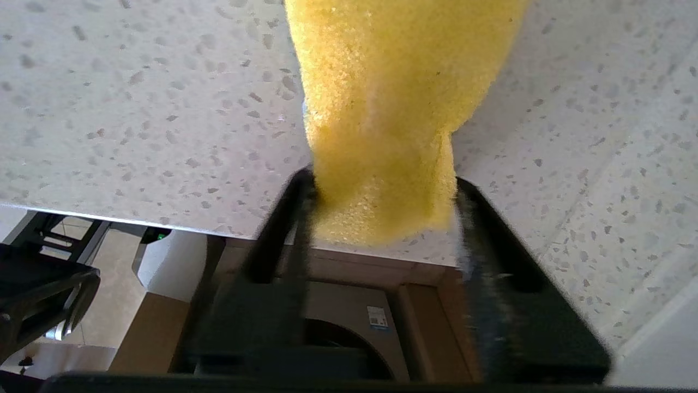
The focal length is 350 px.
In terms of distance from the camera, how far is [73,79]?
0.333 feet

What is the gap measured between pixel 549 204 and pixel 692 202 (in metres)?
0.044

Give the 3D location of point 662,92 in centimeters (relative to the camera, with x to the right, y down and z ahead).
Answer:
(11.2, -3.6, 12.3)

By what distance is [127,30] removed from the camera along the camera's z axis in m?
0.096

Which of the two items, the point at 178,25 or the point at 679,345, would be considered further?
the point at 679,345

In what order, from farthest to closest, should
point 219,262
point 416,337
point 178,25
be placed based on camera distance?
1. point 416,337
2. point 219,262
3. point 178,25

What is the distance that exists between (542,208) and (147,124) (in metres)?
0.153

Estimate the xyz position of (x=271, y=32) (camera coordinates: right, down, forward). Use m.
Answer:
(-0.022, -0.047, 0.101)

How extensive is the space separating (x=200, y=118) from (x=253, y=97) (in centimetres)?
1.8

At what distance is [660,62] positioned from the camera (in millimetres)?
119

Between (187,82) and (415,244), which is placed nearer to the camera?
(187,82)

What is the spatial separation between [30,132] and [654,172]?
20.7 cm

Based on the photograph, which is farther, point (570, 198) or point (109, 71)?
point (570, 198)

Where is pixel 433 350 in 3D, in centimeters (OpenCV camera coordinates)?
(30.0, 54.7, 122.9)

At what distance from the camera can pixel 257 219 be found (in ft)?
0.442

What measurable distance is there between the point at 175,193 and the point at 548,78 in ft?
0.444

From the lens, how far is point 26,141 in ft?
0.358

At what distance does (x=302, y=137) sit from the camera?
119mm

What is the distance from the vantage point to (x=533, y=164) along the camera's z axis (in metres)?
0.135

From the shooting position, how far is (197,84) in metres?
0.106

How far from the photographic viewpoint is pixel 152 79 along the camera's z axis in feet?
0.341

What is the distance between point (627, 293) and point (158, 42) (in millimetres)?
175

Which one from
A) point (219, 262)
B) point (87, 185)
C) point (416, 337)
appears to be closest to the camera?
point (87, 185)
